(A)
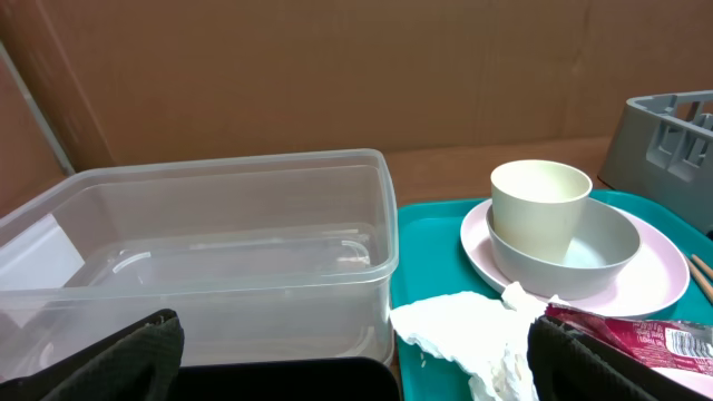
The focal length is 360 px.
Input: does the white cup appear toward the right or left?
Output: Right
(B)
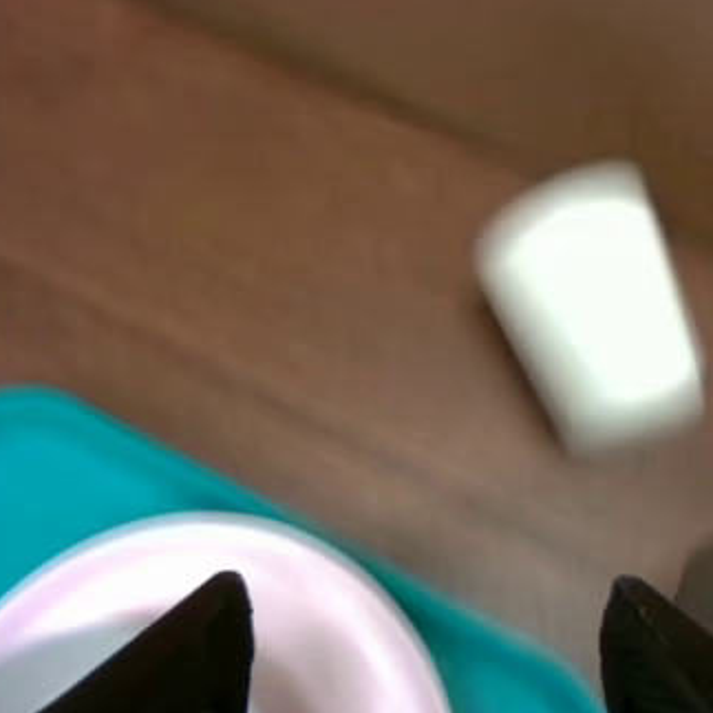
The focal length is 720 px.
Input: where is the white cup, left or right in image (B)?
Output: Right
